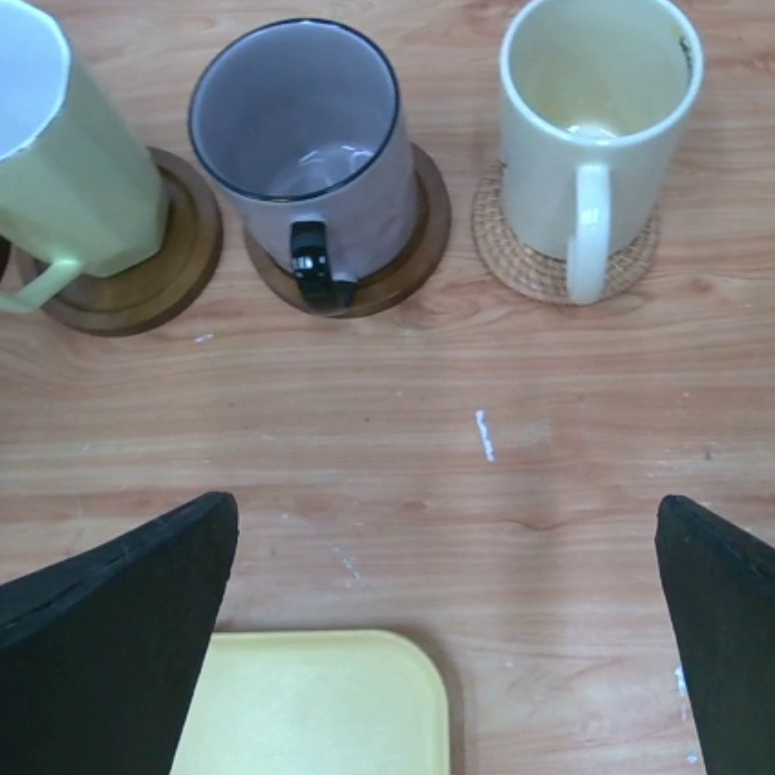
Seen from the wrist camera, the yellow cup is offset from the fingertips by 181 millimetres left.
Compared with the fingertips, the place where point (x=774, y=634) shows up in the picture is lower.
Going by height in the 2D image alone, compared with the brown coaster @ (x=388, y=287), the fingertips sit lower.
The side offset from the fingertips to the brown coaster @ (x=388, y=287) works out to 37 millimetres left.
